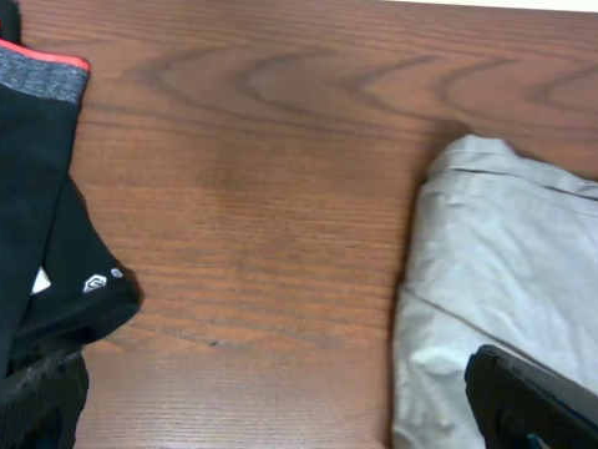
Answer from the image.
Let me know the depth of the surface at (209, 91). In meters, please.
Estimated at 0.385 m.
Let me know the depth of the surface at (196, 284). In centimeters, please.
Somewhere near 34.5 cm.
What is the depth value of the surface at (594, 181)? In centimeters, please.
Roughly 41.8 cm from the viewpoint.
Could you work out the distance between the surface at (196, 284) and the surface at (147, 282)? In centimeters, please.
About 4.1 cm apart.
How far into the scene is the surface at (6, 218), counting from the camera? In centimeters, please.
It's roughly 31.2 cm from the lens.
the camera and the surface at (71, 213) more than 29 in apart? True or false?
false
